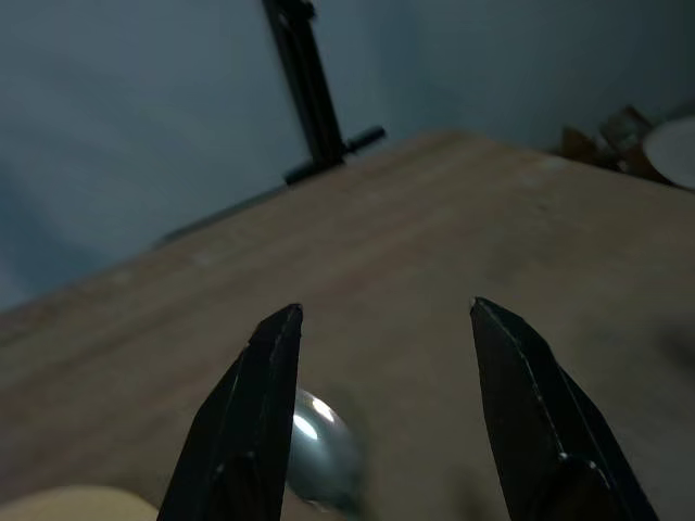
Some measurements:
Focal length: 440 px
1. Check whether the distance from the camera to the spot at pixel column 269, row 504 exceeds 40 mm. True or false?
true
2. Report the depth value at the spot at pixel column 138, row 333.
373 mm
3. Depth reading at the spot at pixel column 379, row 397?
242 mm
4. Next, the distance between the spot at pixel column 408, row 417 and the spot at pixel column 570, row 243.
177 mm
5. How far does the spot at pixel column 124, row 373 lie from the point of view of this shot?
333 mm
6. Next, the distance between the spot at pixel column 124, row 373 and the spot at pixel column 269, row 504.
309 mm
